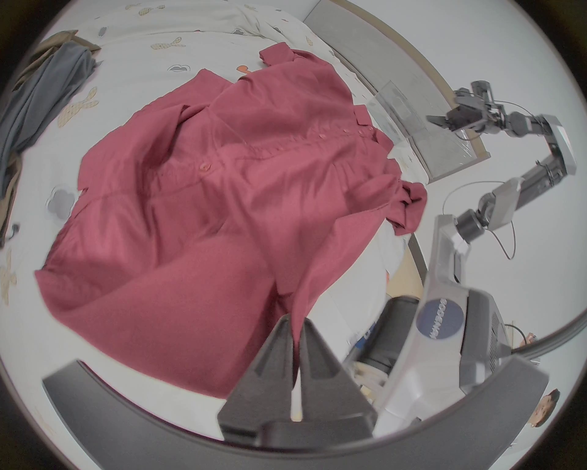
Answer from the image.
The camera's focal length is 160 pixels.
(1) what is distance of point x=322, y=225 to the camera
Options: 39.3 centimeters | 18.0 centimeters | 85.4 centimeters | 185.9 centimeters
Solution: 18.0 centimeters
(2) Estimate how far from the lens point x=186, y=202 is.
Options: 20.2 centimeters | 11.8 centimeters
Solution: 11.8 centimeters
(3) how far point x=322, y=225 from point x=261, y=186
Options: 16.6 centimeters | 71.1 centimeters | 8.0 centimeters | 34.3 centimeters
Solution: 8.0 centimeters
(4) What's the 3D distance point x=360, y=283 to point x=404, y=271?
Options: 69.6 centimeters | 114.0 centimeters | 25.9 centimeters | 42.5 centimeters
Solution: 114.0 centimeters
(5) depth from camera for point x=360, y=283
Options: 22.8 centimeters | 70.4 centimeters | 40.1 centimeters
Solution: 22.8 centimeters
